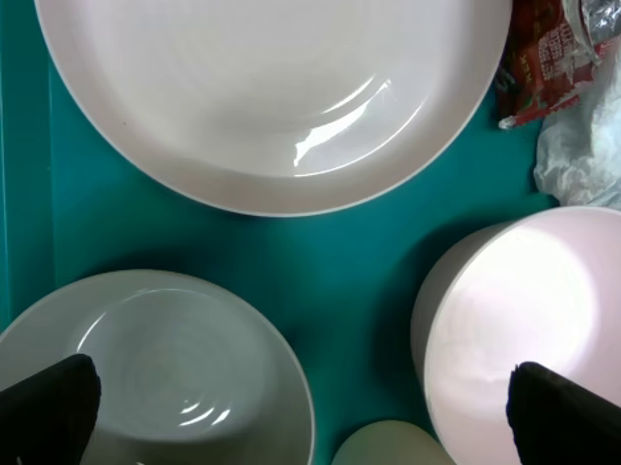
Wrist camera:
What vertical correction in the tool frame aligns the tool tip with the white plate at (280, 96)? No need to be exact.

4 centimeters up

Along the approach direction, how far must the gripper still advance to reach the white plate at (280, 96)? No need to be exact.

12 centimeters

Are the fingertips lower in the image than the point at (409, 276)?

Yes

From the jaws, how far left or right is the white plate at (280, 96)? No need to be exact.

1 centimeter left

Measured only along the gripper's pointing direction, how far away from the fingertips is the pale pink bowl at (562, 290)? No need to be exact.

10 centimeters

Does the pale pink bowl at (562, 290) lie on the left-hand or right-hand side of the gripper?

Right

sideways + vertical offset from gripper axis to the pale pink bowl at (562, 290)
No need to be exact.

13 centimeters right / 5 centimeters down

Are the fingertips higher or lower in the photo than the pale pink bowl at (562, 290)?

Lower

